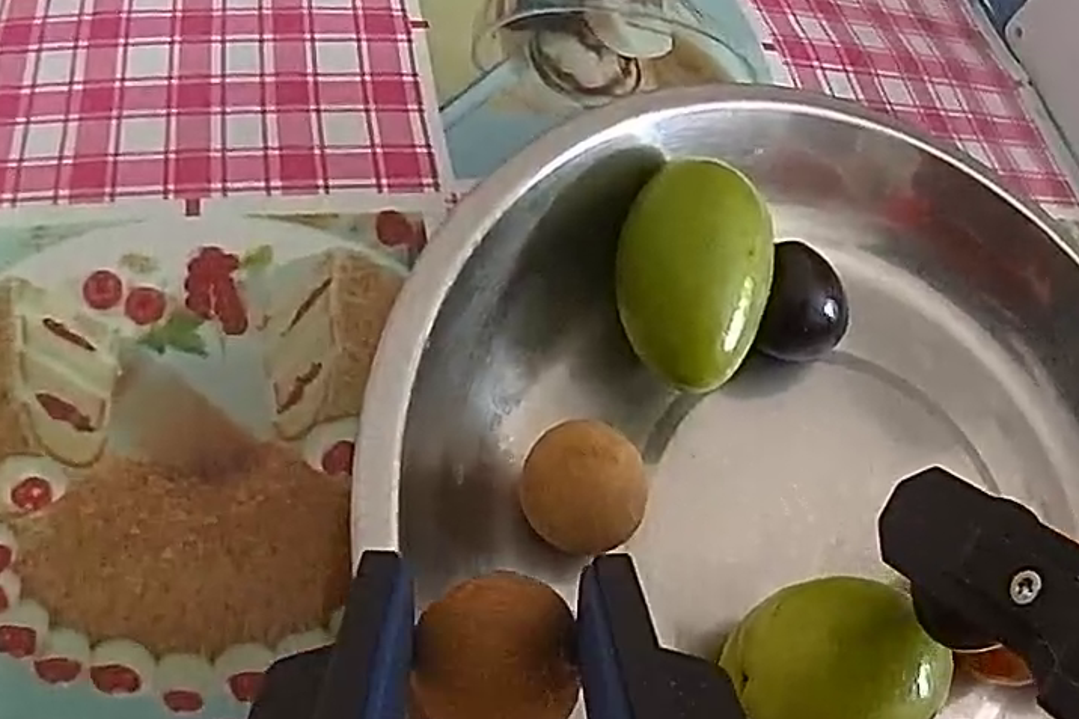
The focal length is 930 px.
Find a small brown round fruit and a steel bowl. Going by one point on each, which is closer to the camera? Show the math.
Small brown round fruit: pixel (580, 495), depth ≈ 17.4 cm
Steel bowl: pixel (990, 357), depth ≈ 23.7 cm
Depths: 17.4 < 23.7
Answer: small brown round fruit
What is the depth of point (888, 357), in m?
0.23
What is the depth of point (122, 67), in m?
0.23
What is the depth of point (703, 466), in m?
0.20
